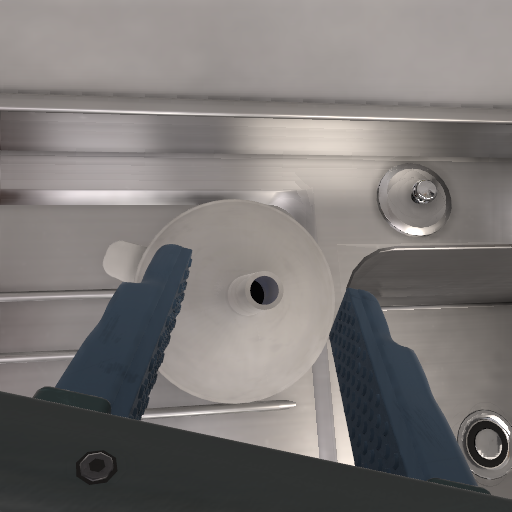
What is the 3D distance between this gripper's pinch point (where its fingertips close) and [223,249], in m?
0.07

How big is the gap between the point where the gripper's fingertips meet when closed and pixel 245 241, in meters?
0.07

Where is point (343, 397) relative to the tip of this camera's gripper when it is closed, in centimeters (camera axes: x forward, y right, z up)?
(-2.4, 2.2, -2.7)

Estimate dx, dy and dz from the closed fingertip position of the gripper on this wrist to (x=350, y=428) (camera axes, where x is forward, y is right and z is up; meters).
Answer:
(-0.037, 0.021, -0.031)

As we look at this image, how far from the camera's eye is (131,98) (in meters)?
0.32

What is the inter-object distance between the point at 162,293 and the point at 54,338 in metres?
0.26

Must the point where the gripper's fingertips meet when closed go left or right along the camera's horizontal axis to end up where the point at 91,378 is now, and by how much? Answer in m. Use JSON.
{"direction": "left", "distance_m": 0.033}

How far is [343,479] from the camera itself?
6.2 centimetres

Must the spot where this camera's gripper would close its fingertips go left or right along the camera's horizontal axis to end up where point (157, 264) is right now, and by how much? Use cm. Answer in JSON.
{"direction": "left", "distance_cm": 3.0}

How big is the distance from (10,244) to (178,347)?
0.663ft

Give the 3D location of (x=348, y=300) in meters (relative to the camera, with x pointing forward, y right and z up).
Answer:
(0.145, 0.029, -0.014)

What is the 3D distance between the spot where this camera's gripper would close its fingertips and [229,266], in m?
0.05

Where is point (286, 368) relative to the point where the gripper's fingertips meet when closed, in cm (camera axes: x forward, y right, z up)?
(9.0, 1.4, -4.7)

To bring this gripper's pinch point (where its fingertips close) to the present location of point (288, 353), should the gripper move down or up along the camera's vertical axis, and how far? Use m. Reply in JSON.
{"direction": "down", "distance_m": 0.037}

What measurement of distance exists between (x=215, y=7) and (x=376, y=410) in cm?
23.1

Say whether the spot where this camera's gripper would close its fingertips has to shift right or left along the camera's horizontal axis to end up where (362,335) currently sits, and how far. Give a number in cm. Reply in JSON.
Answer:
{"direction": "right", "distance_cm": 2.7}

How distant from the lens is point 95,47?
0.907 ft

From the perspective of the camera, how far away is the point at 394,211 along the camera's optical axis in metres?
0.39

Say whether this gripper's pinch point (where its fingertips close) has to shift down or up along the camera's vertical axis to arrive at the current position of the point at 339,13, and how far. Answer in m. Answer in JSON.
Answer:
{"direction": "up", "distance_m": 0.150}

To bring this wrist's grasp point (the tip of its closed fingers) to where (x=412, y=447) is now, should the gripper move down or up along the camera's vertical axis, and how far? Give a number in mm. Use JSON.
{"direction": "down", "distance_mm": 25}
